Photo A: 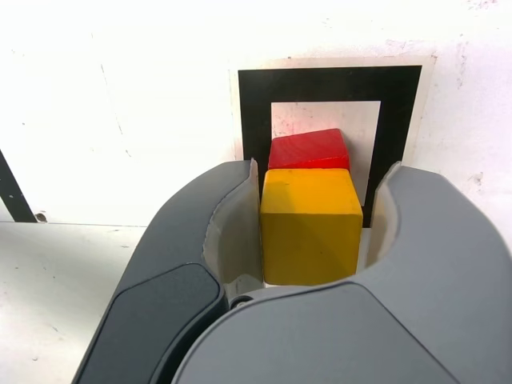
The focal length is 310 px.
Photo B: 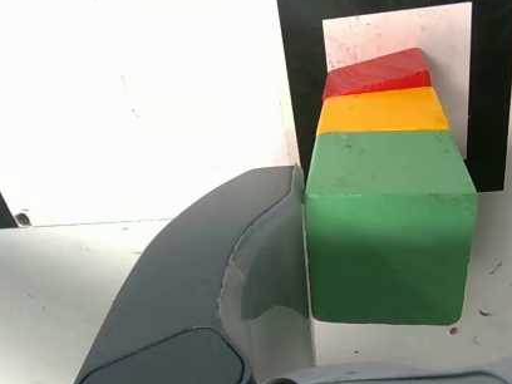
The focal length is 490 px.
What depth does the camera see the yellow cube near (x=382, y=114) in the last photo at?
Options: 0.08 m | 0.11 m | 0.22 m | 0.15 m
0.15 m

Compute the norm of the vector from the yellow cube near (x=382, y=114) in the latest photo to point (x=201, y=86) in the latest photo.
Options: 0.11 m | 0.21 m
0.11 m

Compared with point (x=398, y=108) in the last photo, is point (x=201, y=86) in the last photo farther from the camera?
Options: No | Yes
Yes

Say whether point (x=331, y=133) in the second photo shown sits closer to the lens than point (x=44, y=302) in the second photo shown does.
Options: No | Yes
Yes

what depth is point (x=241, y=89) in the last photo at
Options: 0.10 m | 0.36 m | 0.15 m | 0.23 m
0.23 m

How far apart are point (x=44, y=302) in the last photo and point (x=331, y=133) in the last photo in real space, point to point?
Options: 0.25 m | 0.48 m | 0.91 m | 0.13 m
0.25 m

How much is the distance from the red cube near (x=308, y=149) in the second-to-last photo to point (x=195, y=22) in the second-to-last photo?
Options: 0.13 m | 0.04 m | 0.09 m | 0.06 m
0.09 m

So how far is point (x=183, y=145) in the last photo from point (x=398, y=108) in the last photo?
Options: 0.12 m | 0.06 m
0.12 m

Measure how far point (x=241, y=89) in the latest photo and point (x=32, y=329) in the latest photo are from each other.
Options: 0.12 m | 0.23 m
0.23 m

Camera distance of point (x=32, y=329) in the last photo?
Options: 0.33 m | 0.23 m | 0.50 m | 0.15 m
0.33 m

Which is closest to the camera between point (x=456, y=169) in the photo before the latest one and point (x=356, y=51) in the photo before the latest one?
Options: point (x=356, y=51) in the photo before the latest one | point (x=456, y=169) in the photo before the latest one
point (x=356, y=51) in the photo before the latest one

